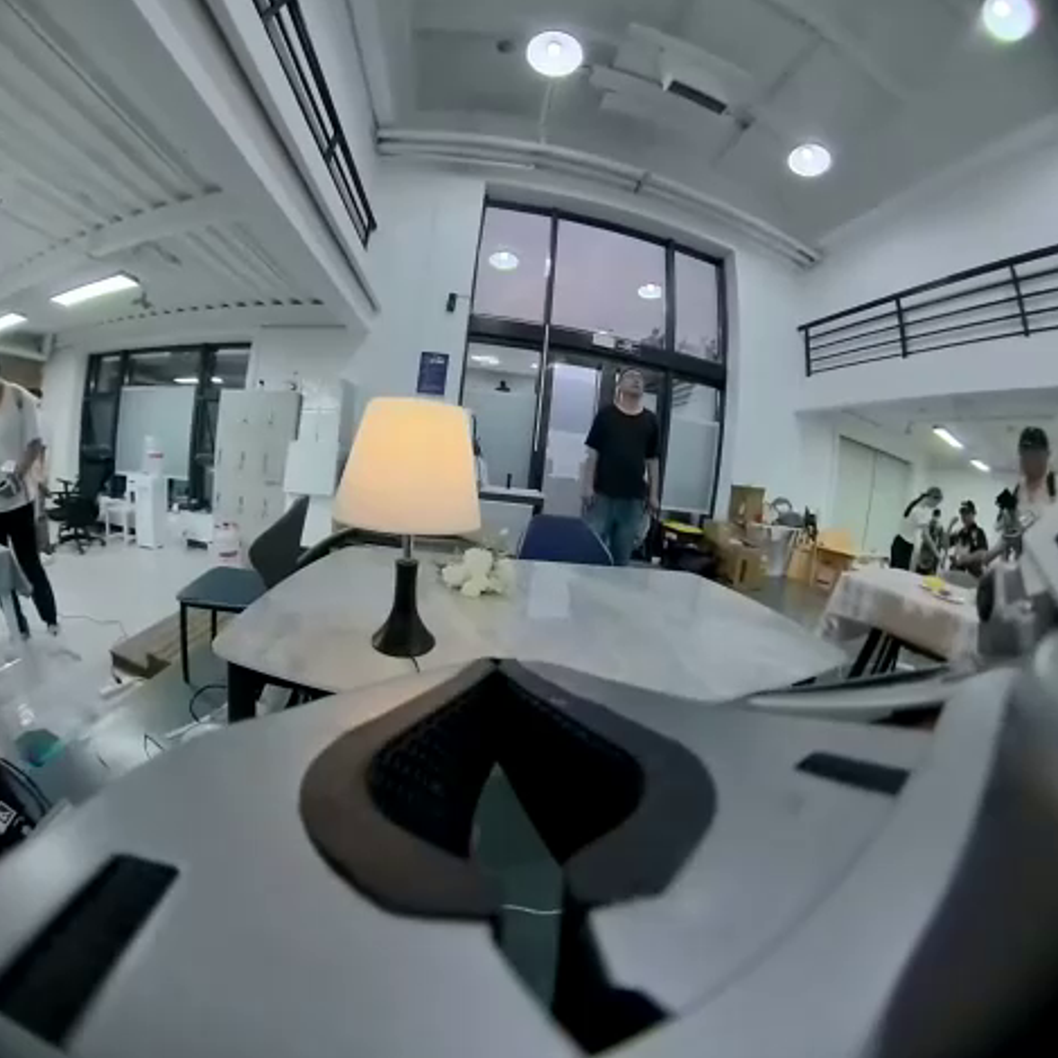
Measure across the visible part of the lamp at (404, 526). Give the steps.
Real span ≈ 16.7 cm
Edge pixels: (353, 526), (479, 526)
Apparent span = 479 - 353 = 126 px
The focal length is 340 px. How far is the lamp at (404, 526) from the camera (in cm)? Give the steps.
Depth = focal length × real span / apparent span = 340 × 16.7 / 126 = 45.1 cm
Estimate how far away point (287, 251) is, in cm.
189.9
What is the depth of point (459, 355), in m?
3.53
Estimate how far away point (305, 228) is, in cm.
174.8
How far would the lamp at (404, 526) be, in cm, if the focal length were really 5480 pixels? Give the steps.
Depth = focal length × real span / apparent span = 5480 × 16.7 / 126 = 726.3 cm
